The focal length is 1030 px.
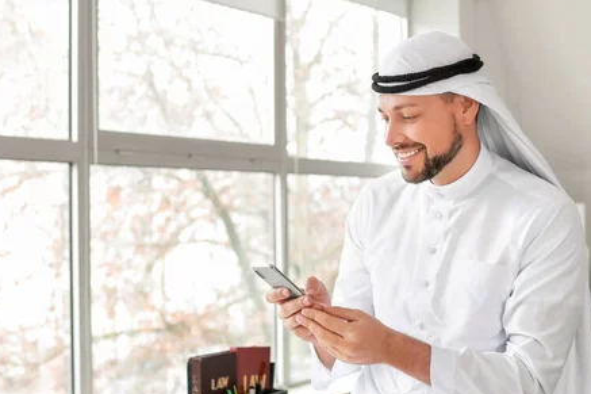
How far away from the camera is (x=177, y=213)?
462 cm

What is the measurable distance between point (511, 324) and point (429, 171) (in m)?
0.36

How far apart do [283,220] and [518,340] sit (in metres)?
3.32

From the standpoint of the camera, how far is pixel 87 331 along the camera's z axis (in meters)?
4.08

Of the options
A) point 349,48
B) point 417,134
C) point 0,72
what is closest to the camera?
point 417,134

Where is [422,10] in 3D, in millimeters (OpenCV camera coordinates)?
(802, -1178, 6463)

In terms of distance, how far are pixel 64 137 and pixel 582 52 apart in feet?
12.9

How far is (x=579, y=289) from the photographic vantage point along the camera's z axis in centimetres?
205

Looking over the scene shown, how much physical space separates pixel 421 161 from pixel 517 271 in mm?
299

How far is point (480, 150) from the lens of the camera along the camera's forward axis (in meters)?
2.24

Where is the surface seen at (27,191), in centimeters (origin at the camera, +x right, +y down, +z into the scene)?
(-102, -2, 390)

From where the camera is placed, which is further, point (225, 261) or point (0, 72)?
point (225, 261)

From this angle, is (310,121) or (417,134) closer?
(417,134)

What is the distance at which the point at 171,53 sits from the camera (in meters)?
4.56

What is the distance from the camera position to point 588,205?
760cm

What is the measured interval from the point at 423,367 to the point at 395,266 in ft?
1.09

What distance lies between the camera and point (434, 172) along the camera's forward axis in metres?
2.15

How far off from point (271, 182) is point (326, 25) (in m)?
1.04

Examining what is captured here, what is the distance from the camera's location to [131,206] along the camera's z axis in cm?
438

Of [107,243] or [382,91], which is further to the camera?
[107,243]

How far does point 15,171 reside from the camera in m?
3.85

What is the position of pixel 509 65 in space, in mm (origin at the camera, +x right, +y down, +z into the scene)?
(1468, -901, 7045)

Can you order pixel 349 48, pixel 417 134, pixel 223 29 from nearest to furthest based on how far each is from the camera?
pixel 417 134 < pixel 223 29 < pixel 349 48
